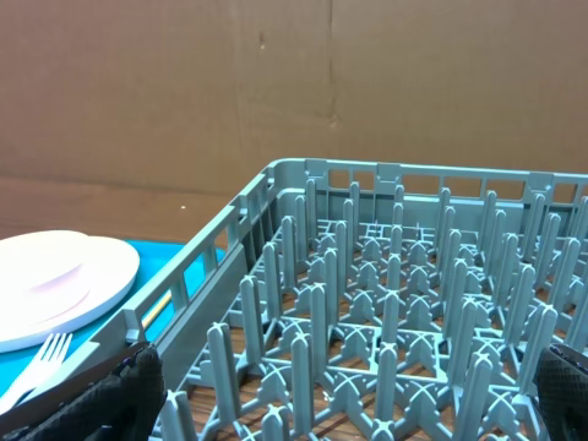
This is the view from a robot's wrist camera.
To face the white fork at (34, 366) head-on, the hand should translate twenty-five centimetres left and seventeen centimetres down.
Relative to my fingers, the pink plate at (34, 288) is on my left.
Counting only the direction the gripper points, the white fork at (34, 366) is ahead of the jaw tips by sixteen centimetres.
